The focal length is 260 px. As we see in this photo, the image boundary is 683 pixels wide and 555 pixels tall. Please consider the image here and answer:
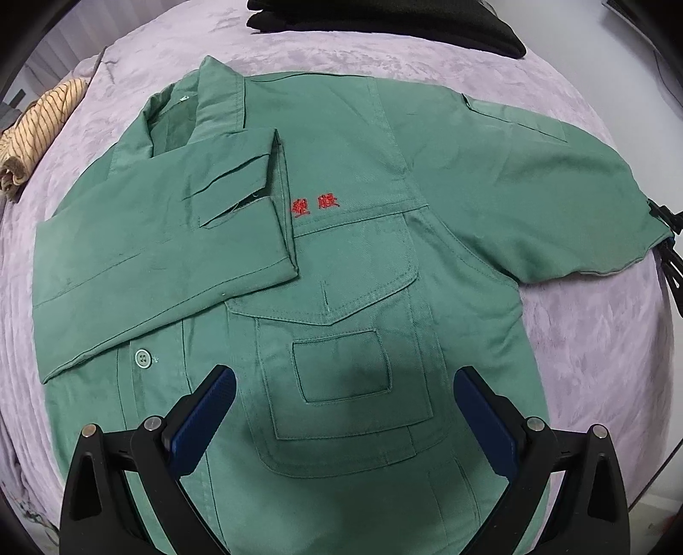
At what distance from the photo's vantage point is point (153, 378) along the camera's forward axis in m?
0.150

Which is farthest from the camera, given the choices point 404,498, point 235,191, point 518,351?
point 235,191

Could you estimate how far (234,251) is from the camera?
0.549ft

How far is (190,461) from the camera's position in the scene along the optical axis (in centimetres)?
6.0

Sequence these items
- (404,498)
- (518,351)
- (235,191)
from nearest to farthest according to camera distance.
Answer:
(404,498)
(518,351)
(235,191)

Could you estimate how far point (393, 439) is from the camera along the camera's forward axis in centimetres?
14.0

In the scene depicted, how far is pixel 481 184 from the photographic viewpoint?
16.9cm

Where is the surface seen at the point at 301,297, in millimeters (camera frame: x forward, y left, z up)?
(167, 27, -4)

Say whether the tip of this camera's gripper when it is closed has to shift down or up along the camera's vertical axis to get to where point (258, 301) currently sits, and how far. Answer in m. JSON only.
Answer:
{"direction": "up", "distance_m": 0.028}

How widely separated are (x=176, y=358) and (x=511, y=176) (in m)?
0.292

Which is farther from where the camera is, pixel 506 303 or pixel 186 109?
pixel 186 109

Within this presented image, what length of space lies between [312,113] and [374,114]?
5.2cm

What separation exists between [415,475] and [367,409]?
0.054m

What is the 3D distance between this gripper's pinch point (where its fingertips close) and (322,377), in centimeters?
3.3

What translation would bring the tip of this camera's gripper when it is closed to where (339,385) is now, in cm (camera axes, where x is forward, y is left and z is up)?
(2.3, 0.2, -2.3)

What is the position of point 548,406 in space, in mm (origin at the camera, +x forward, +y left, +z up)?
(139, -154, -87)

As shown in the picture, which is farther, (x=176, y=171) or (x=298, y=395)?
(x=176, y=171)

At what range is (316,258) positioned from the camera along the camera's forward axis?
0.565 ft

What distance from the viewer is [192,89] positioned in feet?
0.618

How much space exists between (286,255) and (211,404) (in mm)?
110

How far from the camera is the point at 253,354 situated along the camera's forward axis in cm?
15.8

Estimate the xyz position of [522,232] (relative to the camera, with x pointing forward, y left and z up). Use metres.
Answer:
(0.151, -0.126, 0.041)

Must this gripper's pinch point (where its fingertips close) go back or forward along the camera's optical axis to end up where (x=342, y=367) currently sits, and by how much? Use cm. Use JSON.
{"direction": "forward", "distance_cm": 2.6}

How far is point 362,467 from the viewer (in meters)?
0.132

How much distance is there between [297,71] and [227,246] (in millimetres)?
195

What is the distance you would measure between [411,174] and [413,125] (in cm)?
4.9
